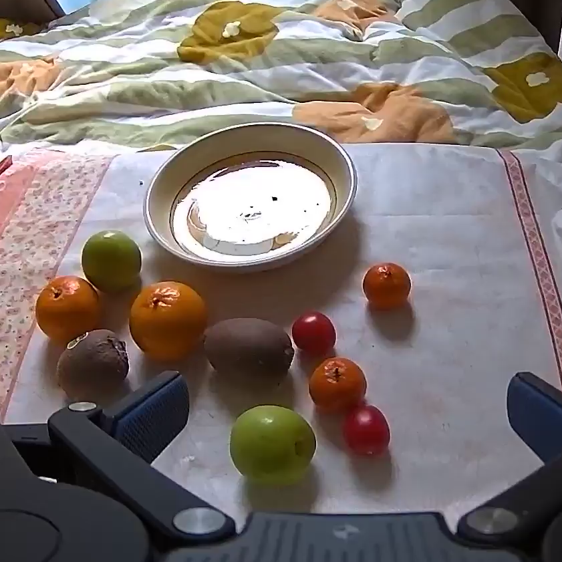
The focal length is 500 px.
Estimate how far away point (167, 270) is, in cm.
42.6
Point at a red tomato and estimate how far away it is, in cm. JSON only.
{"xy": [364, 425], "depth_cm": 30.8}
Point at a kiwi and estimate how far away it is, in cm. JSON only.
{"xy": [245, 349], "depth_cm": 33.5}
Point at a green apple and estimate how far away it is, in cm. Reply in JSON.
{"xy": [271, 443], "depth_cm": 27.9}
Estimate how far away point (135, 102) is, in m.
0.932
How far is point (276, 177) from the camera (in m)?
0.491
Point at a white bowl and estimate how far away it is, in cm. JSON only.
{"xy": [249, 196], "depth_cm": 47.6}
